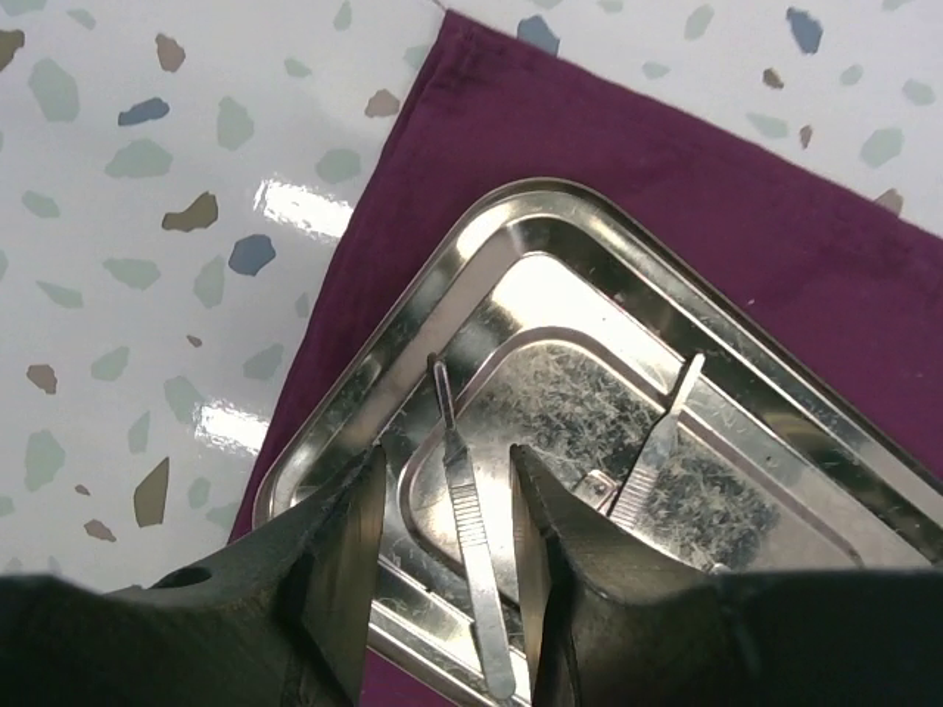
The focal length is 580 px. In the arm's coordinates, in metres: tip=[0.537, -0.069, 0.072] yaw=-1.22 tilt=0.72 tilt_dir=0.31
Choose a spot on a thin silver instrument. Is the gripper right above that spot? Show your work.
Thin silver instrument: at (659, 445)
Where the gripper would land: (449, 414)
Error right in the image: about 0.071 m
Error up in the image: about -0.011 m
Image right, in the arm's axes = (cos(yaw), sin(yaw)) = (cos(-1.22), sin(-1.22)) = (0.344, -0.939)
Image up, in the arm's axes = (-sin(yaw), cos(yaw)) = (0.939, 0.344)
Move = error right * image right + error up * image up = 0.071 * (0.344, -0.939) + (-0.011) * (0.939, 0.344) = (0.014, -0.070) m
Goal = tip + move = (0.537, -0.069) + (0.014, -0.070) = (0.551, -0.139) m
Length of the move = sqrt(0.014^2 + (-0.070)^2) = 0.071 m
Lined up (within 0.02 m)? 0.071 >= 0.02, so no
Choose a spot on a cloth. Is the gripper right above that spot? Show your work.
Cloth: at (840, 279)
Where the gripper would land: (449, 414)
Error right in the image: about 0.133 m
Error up in the image: about 0.046 m
Image right, in the arm's axes = (cos(yaw), sin(yaw)) = (cos(-1.22), sin(-1.22)) = (0.344, -0.939)
Image up, in the arm's axes = (-sin(yaw), cos(yaw)) = (0.939, 0.344)
Move = error right * image right + error up * image up = 0.133 * (0.344, -0.939) + 0.046 * (0.939, 0.344) = (0.089, -0.109) m
Goal = tip + move = (0.537, -0.069) + (0.089, -0.109) = (0.626, -0.178) m
Length of the move = sqrt(0.089^2 + (-0.109)^2) = 0.141 m
Lined up (within 0.02 m)? 0.141 >= 0.02, so no
